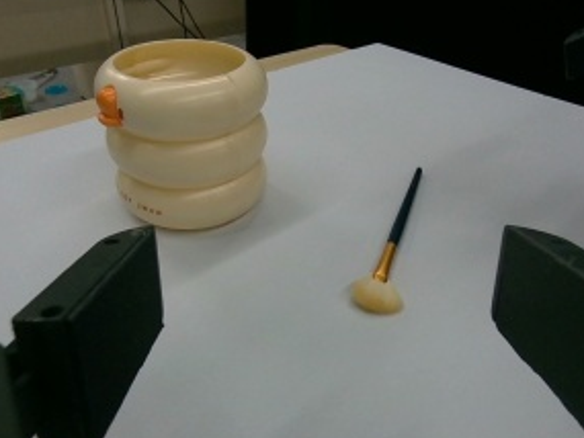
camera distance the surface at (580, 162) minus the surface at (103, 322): 31.2 centimetres
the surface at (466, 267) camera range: 27.9 centimetres
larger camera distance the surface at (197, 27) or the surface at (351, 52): the surface at (197, 27)
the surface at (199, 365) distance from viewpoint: 21.4 centimetres
